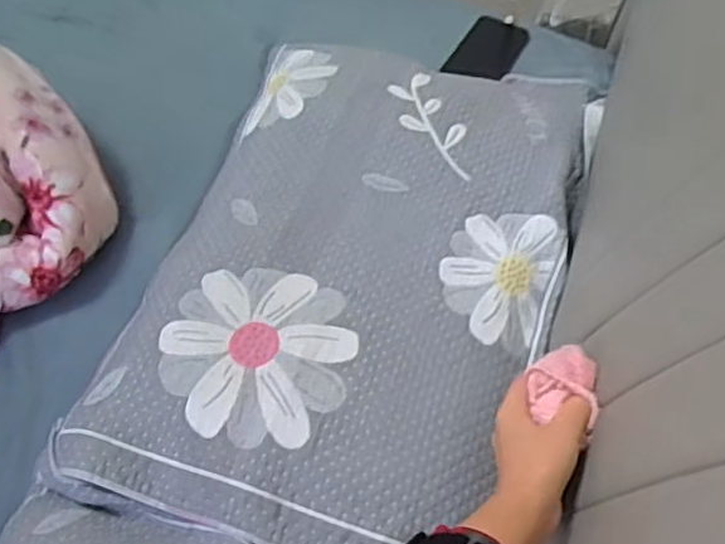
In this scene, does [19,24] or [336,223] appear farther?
[19,24]

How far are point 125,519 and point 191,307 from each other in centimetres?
20.7

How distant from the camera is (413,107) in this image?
0.832 m

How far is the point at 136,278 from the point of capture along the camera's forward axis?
842 millimetres

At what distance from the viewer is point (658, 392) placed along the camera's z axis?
441 mm

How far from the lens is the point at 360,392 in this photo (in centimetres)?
64.7

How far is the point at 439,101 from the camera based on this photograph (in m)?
0.837

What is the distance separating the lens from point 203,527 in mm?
620

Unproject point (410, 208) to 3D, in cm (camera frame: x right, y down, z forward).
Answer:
(5.0, -6.7, 76.3)

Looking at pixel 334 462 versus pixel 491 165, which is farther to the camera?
pixel 491 165

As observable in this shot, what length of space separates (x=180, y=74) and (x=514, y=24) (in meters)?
0.472

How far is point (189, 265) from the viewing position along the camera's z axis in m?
0.741

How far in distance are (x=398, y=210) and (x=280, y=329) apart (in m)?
0.182

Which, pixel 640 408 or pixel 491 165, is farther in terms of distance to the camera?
pixel 491 165

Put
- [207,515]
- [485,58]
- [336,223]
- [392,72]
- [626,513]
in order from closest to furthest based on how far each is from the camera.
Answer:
1. [626,513]
2. [207,515]
3. [336,223]
4. [392,72]
5. [485,58]

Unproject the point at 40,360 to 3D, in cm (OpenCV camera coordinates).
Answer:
(-35.6, 9.8, 77.3)

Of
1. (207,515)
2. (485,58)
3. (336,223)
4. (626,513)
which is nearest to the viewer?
(626,513)

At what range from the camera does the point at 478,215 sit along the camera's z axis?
0.755 m

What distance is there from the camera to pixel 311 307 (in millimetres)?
704

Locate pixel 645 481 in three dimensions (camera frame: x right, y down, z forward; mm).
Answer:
(161, 120, 413)

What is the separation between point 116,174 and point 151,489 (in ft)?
1.435

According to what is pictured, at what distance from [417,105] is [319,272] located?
0.792 feet

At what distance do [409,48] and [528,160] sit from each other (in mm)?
535
